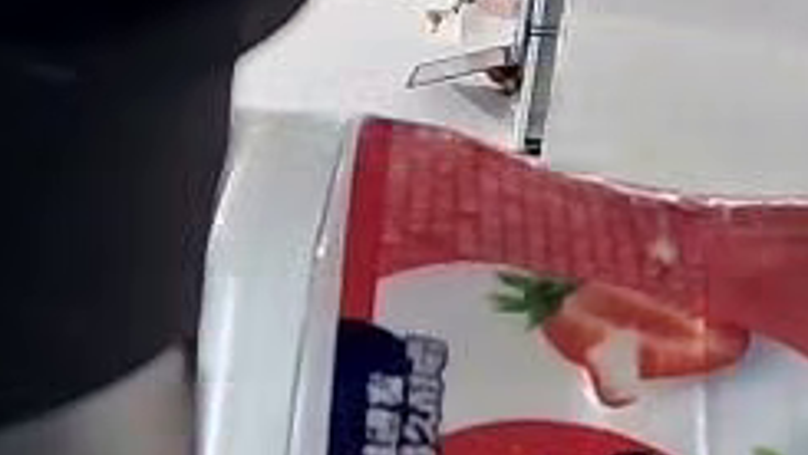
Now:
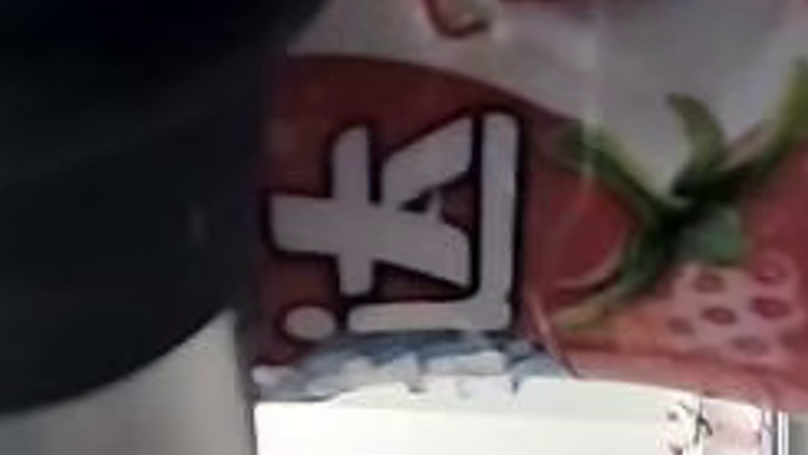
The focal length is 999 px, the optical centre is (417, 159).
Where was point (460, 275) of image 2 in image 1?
moved
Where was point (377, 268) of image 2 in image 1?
moved
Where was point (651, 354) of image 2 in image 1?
moved
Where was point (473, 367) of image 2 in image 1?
moved
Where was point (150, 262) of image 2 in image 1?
on the gripper
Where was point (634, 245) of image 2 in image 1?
moved
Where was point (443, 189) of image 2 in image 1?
moved
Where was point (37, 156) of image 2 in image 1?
on the gripper
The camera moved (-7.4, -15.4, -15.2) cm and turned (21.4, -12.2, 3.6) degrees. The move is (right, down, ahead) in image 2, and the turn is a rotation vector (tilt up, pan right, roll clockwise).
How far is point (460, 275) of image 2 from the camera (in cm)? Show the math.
In image 1: it moved, so can't triangulate
Estimated depth ≈ 9.2 cm
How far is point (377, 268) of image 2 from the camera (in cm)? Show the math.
In image 1: it moved, so can't triangulate
Estimated depth ≈ 9.2 cm
